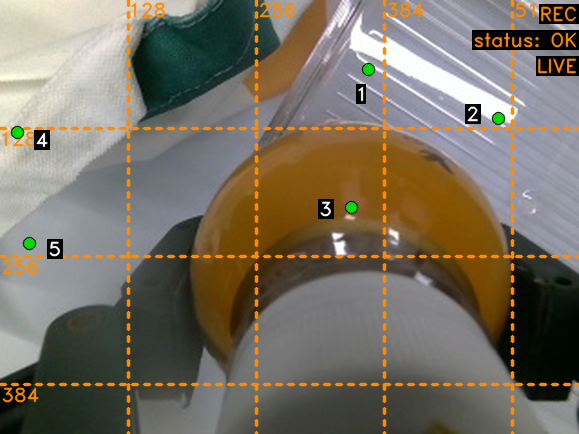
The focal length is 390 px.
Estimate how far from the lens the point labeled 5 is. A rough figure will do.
~0.23 metres
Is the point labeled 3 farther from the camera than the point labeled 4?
No
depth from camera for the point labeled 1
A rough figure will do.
~0.20 metres
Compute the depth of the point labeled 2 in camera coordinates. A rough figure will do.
~0.20 metres
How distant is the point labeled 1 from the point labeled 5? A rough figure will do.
~0.22 metres
